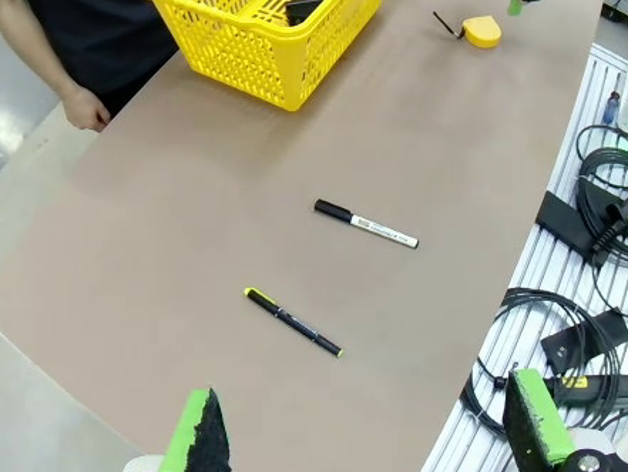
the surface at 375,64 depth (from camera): 0.756 m
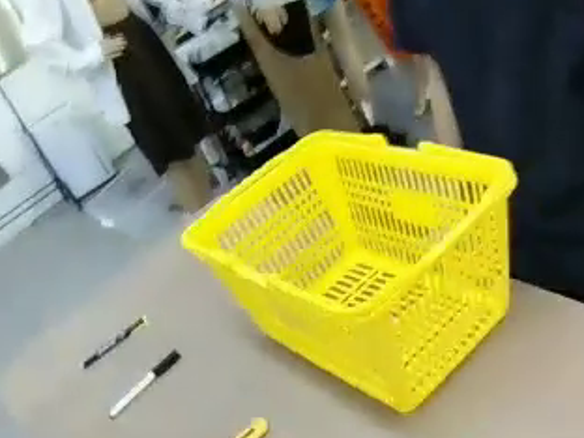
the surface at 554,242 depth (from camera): 0.969 m
